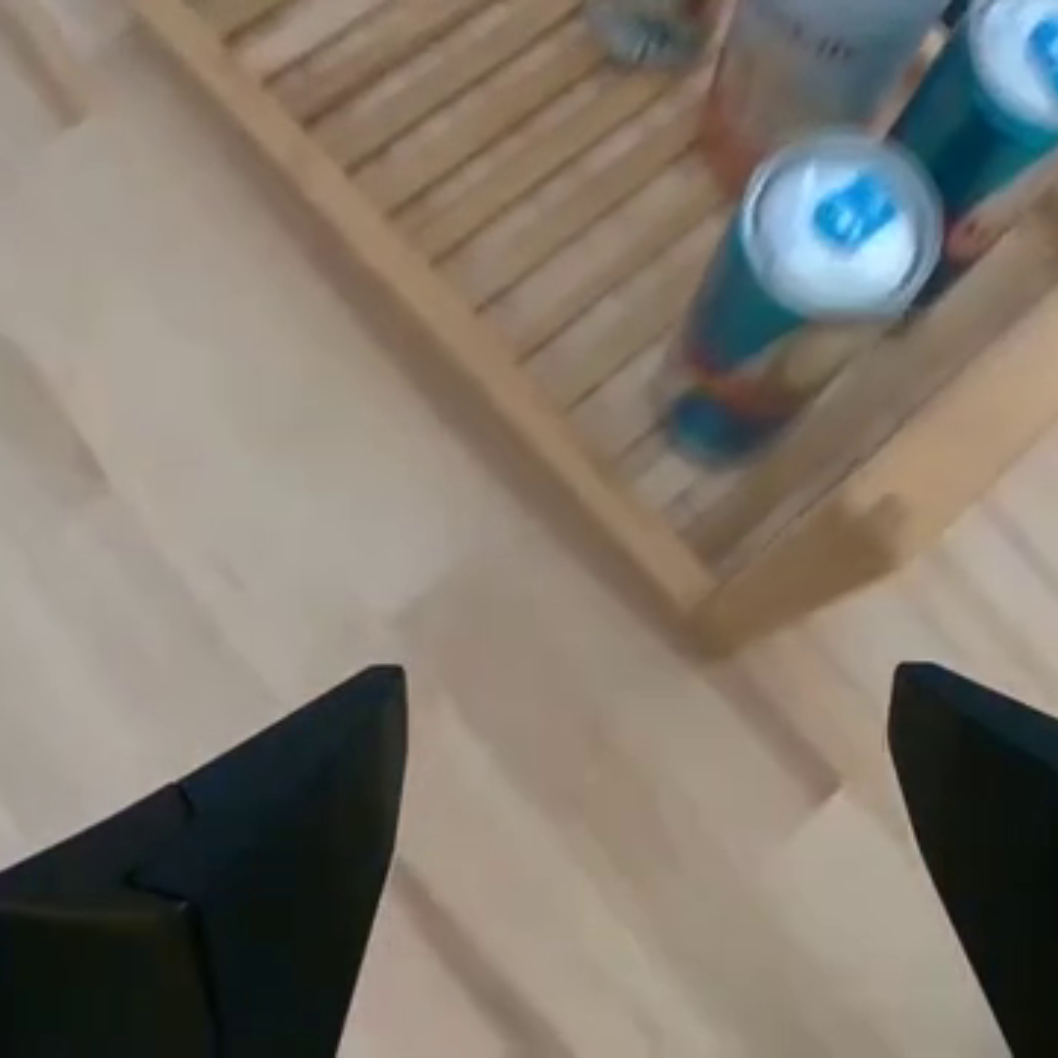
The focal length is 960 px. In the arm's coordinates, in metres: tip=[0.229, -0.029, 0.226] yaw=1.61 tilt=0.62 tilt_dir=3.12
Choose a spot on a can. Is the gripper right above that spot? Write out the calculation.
Can: at (824, 260)
Where the gripper would land: (575, 759)
Error right in the image ≈ 0.056 m
Error up in the image ≈ 0.117 m
Image right, in the arm's axes = (cos(yaw), sin(yaw)) = (cos(1.61), sin(1.61)) = (-0.039, 0.999)
Image up, in the arm's axes = (-sin(yaw), cos(yaw)) = (-0.999, -0.039)
Move = error right × image right + error up × image up = 0.056 × (-0.039, 0.999) + 0.117 × (-0.999, -0.039) = (-0.119, 0.051) m
Target = tip + move = (0.229, -0.029) + (-0.119, 0.051) = (0.110, 0.022) m
Distance to move = √((-0.119)² + 0.051²) = 0.129 m
Lined up (within 0.02 m)? 0.129 ≥ 0.02, so no
